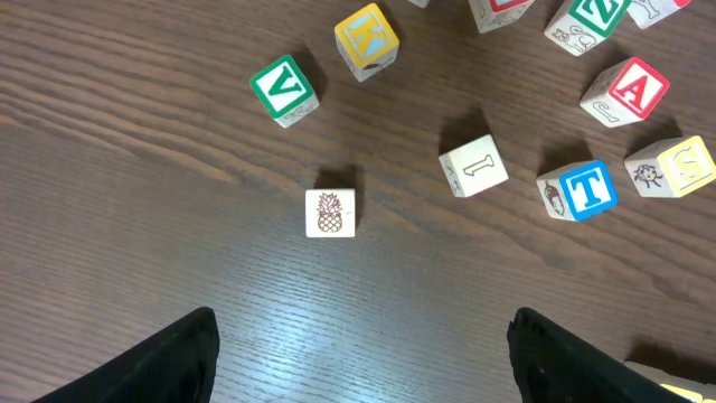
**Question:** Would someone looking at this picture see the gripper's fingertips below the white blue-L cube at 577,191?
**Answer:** Yes.

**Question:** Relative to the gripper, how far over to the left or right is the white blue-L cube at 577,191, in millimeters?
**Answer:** To line the gripper up with the white blue-L cube at 577,191, it needs to move 135 millimeters right.

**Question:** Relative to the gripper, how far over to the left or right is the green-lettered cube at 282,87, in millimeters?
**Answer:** To line the gripper up with the green-lettered cube at 282,87, it needs to move 47 millimeters left.

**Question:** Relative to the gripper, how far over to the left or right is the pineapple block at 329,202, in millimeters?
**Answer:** To line the gripper up with the pineapple block at 329,202, it needs to move 18 millimeters left.

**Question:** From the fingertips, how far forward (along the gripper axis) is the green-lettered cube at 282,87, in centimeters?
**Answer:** Counting only the direction the gripper points, the green-lettered cube at 282,87 is ahead of the jaw tips by 15.9 centimeters.

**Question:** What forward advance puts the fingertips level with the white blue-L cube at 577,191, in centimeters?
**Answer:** Depth-wise, along the approach, the white blue-L cube at 577,191 lies in front of the fingers by 13.3 centimeters.

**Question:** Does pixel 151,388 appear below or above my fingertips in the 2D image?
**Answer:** In the 2D image, pixel 151,388 is below the fingertips.

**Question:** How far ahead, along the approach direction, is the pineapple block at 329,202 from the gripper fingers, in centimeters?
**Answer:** To be level with the pineapple block at 329,202, the gripper must still advance 13.0 centimeters.

